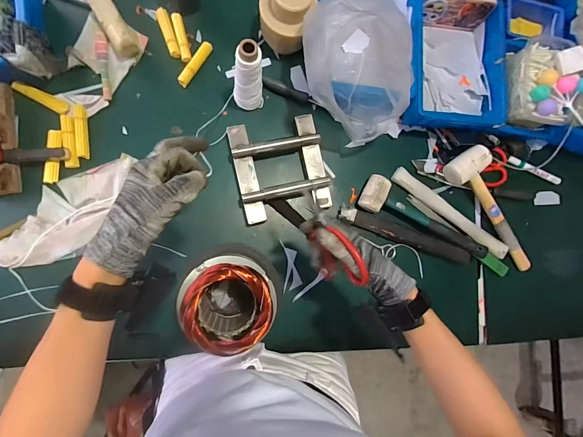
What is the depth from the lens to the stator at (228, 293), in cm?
53.9
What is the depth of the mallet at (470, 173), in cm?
68.3
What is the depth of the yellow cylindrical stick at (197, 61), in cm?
64.3
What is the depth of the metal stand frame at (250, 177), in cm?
63.6
